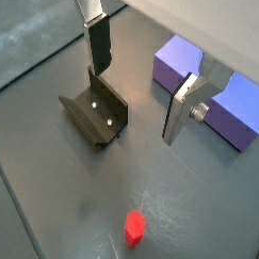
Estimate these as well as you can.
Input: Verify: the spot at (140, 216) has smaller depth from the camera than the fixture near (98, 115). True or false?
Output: True.
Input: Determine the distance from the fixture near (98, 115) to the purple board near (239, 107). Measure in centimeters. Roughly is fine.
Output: About 28 centimeters, straight-line.
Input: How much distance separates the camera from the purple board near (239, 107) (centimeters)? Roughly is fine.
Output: Looks like 32 centimeters.
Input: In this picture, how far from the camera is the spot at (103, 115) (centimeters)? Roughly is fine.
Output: Roughly 36 centimeters from the viewpoint.
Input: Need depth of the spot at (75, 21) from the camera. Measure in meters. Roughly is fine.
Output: Around 0.48 meters.
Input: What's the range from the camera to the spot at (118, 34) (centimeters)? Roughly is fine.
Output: The camera is 50 centimeters from the spot at (118, 34).
